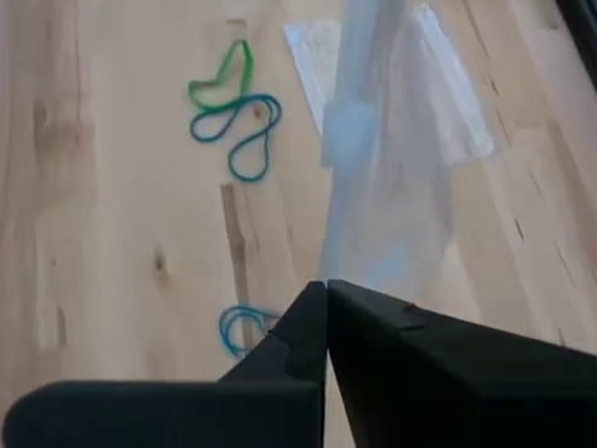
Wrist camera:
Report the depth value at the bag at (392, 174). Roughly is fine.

33 centimeters

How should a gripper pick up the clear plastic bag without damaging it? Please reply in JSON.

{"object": "clear plastic bag", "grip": "pinch a fold of the plastic gently", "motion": "lift slowly", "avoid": "pulling hard or snagging the thin film"}

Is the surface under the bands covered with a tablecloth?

No, it's bare wood.

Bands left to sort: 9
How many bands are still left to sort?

There are 9 bands left to sort.

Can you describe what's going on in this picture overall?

A dark gripper reaches over a light wooden surface with visible grain and knots. Thin, see-through plastic hangs or lies near the gripper, and a few green and teal bands are scattered to the left.

